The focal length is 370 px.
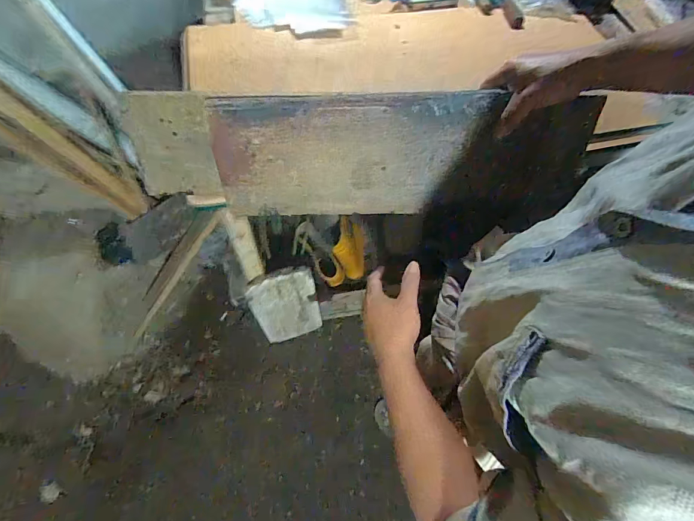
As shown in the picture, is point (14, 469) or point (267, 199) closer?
point (267, 199)

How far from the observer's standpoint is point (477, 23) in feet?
3.210

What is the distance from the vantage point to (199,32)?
0.885m

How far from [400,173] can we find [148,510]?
1.364 metres

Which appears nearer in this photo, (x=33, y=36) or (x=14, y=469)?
(x=33, y=36)

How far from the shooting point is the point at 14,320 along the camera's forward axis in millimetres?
1517

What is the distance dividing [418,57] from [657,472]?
97.2 centimetres

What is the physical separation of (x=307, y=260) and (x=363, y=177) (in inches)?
26.36

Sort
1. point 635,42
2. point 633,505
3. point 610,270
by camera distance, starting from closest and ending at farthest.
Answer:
point 633,505 → point 610,270 → point 635,42

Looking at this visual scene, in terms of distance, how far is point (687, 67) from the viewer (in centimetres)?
41.7

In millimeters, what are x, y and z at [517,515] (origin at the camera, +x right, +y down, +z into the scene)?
(121, 180, 264)

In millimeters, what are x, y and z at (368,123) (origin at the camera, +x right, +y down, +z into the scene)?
(31, -193, 527)

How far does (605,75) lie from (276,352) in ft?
3.995

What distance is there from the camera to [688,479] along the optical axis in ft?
0.516

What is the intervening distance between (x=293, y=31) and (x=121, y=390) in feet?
4.543

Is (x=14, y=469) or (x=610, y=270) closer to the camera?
(x=610, y=270)

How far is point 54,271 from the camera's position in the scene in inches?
64.11

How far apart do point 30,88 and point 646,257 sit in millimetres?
1550

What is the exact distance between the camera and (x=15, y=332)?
1.506 m

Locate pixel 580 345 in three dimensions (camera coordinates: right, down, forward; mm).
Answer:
(143, 52, 228)

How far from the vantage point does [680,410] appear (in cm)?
16.9

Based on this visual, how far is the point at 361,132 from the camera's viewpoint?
53.5cm

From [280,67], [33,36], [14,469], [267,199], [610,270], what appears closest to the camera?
[610,270]
